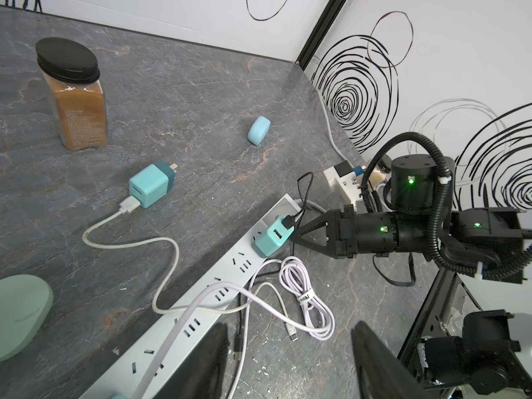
- Do I correct left or right to get aligned with the teal adapter at <272, 238>? Answer in a sentence.
- To center on the teal adapter at <272, 238>, the arm must translate left.
- 380 mm forward along the gripper axis — would that still leave it short of the teal adapter at <272, 238>? (yes/no)
- No
- Please tell me how far I should go up or down in the end effector's frame to center on the small teal cube charger at <258, 130>. Give it in mm. Answer in a sentence.
- Measured in the wrist cam image, the small teal cube charger at <258, 130>'s vertical distance from the end effector's aim line is 11 mm up.
- how much distance between gripper fingers and the white power strip at <234, 268>
Give it in mm. Answer in a sentence.
- The separation between the fingertips and the white power strip at <234, 268> measures 191 mm.
- Do I correct left or right to get aligned with the small teal cube charger at <258, 130>? Answer in a sentence.
- In the photo, the small teal cube charger at <258, 130> is found to the left of the gripper.
- Robot self-check: advance 200 mm in gripper direction; still short of the small teal cube charger at <258, 130>? (yes/no)
- Yes
